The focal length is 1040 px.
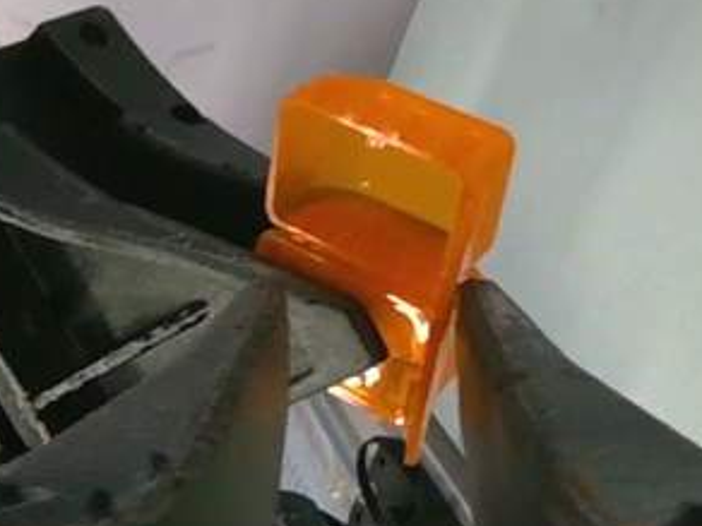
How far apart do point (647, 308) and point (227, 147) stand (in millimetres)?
274

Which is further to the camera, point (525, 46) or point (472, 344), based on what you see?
point (525, 46)

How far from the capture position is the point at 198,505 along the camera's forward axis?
76 millimetres

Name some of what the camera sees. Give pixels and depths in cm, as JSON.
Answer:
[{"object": "orange lid", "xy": [395, 188], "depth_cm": 17.4}]

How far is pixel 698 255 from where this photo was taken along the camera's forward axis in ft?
1.40

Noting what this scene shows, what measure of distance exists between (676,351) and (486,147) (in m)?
0.29

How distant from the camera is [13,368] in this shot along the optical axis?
21.5 cm

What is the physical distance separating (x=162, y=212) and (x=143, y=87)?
31mm

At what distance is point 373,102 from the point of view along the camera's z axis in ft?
0.58

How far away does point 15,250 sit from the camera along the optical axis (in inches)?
8.75

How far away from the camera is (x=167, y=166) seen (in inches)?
9.07

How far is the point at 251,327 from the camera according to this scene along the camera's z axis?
0.12 meters

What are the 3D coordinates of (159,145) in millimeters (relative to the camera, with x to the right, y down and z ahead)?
(-42, -26, 230)

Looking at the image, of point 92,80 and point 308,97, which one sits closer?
point 308,97

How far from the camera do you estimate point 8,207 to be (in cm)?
20.1

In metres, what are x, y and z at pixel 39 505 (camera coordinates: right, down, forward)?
(-0.021, 0.016, 0.070)

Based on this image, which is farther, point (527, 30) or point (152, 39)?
point (152, 39)

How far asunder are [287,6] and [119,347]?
49.5 cm
